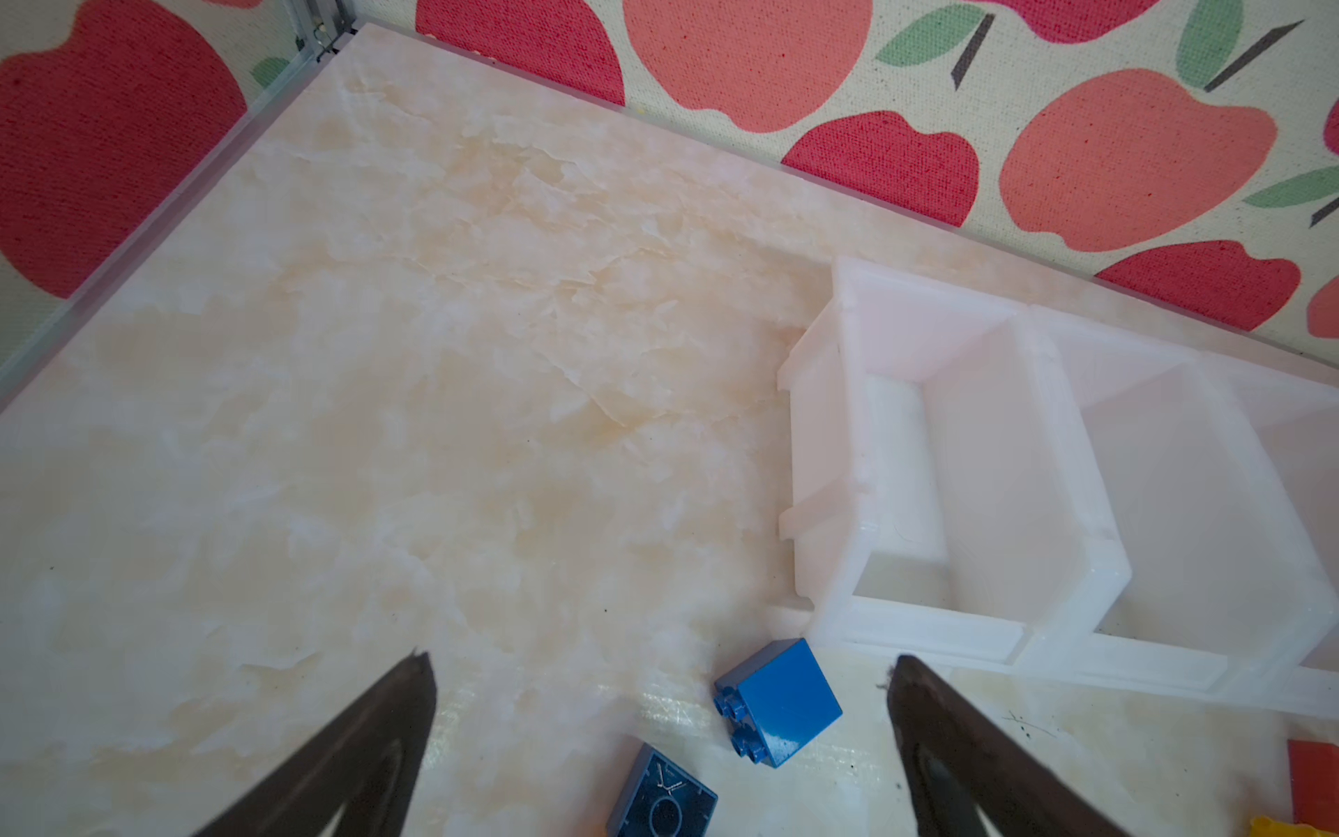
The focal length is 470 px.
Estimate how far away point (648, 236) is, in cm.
33.9
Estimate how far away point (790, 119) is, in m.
0.41
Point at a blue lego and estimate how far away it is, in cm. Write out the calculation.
Position in the image: (774, 699)
Opposite edges: (731, 734), (821, 671)
Size in the image = sqrt((821 - 731)^2 + (734 - 671)^2) = 110 px
True size ≈ 5.0 cm
Depth = focal length * true size / size in the image = 470 * 5.0 / 110 = 21.4 cm
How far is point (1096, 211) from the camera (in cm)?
42.5
